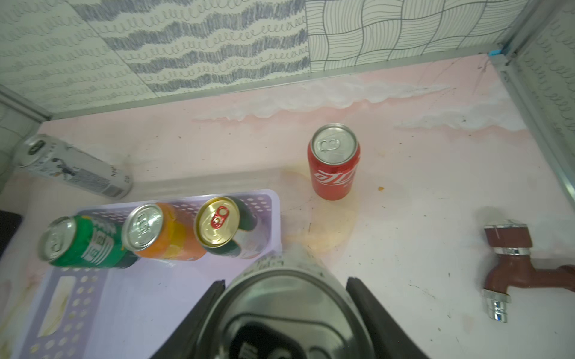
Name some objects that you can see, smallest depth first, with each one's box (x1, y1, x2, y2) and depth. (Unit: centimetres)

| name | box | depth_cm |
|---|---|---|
| green and gold can | [194, 197, 269, 259] | 22.2 |
| brown faucet | [483, 220, 575, 322] | 23.8 |
| red soda can | [308, 123, 360, 200] | 23.8 |
| orange soda can | [122, 203, 206, 261] | 23.8 |
| green soda can | [38, 215, 139, 268] | 26.4 |
| purple plastic basket | [13, 190, 282, 359] | 32.0 |

